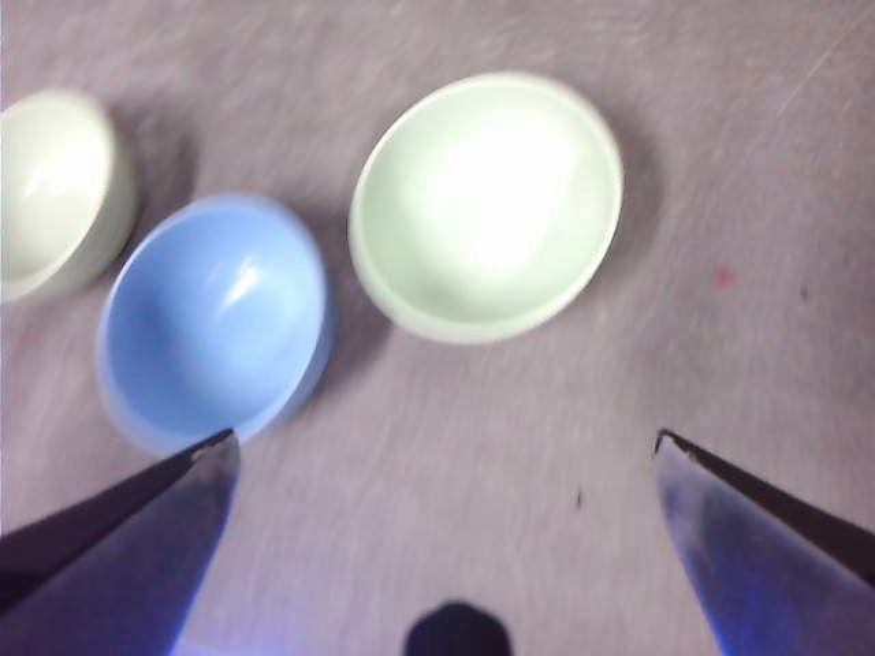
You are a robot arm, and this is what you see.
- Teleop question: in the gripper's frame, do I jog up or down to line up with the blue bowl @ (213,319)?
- Down
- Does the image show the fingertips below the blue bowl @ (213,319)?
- Yes
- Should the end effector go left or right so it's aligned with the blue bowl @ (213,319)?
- Left
